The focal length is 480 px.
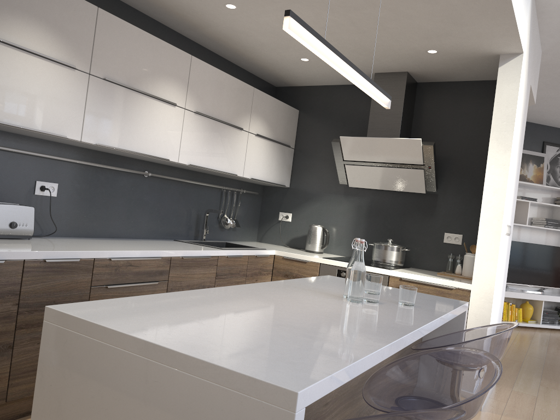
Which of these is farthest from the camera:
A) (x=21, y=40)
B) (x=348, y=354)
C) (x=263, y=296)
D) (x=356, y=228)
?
(x=356, y=228)

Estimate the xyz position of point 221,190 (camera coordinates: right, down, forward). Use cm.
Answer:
(-55, -19, 451)

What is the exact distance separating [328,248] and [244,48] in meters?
1.98

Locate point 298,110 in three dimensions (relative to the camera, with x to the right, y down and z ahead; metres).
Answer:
(0.19, -1.01, 4.94)

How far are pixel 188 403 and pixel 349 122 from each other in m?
3.92

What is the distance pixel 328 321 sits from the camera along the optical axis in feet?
5.24

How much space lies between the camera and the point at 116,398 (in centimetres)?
117

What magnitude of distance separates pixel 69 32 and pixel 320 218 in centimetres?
279

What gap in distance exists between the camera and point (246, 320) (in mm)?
1464

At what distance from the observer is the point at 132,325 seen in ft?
4.09

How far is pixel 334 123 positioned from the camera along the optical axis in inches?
187

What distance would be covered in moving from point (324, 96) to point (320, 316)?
11.5 ft

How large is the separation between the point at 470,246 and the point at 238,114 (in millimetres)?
2222

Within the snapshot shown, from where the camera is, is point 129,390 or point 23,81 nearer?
point 129,390

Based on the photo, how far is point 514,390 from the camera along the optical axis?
391cm

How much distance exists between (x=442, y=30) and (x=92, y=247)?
102 inches

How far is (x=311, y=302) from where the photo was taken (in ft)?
6.28

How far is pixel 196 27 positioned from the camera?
368 cm

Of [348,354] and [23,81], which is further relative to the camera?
[23,81]

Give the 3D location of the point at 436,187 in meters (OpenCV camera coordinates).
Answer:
(1.33, -0.19, 4.11)

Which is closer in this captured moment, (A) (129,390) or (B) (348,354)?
(A) (129,390)

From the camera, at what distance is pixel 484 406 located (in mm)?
3457

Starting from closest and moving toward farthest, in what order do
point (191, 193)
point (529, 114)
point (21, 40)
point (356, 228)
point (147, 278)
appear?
1. point (21, 40)
2. point (147, 278)
3. point (191, 193)
4. point (356, 228)
5. point (529, 114)
